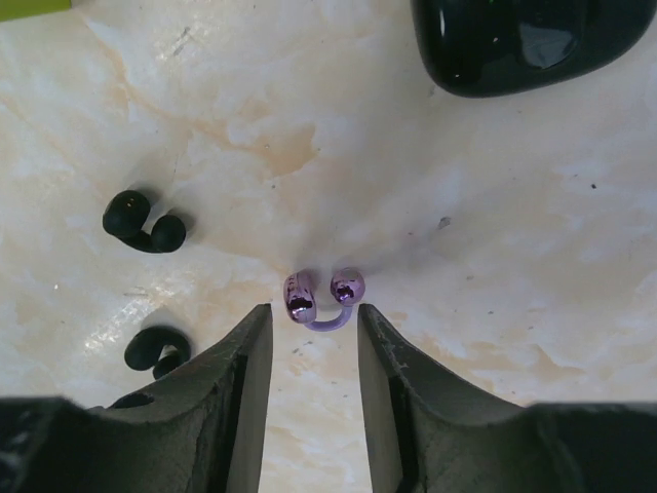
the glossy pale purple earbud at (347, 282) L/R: right
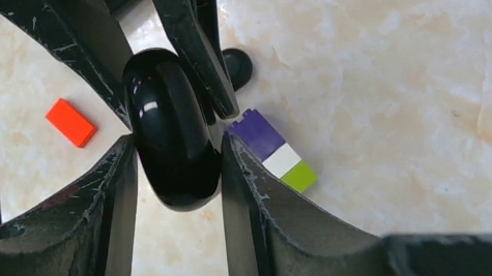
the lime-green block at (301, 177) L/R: right
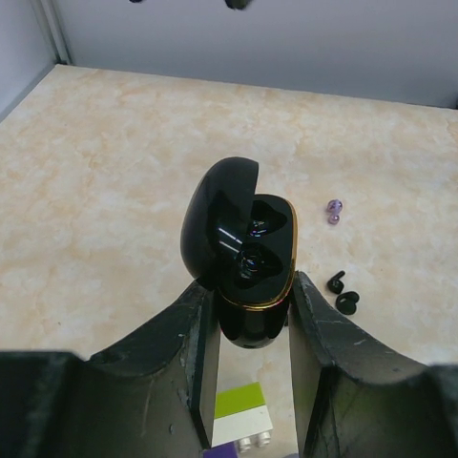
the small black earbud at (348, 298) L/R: right
